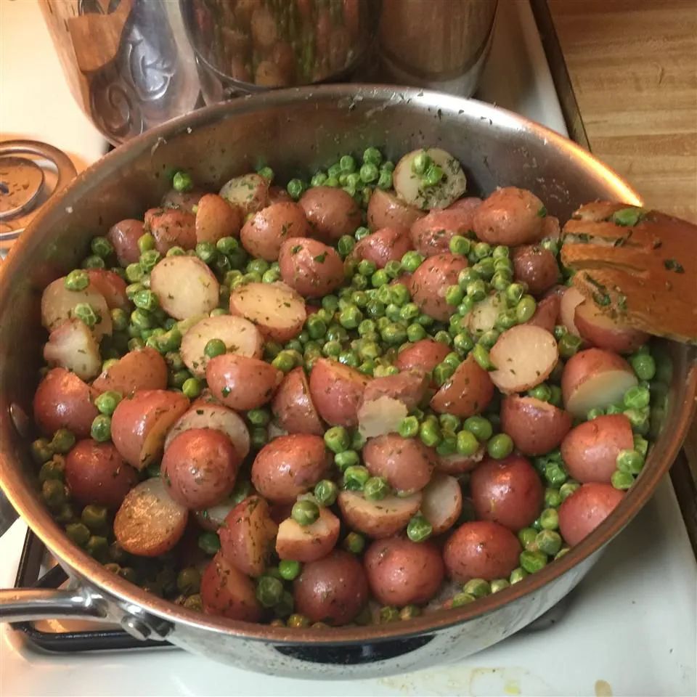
What depth does the camera see the red potato at pixel 214,422 at in cm? Number only. 52.9
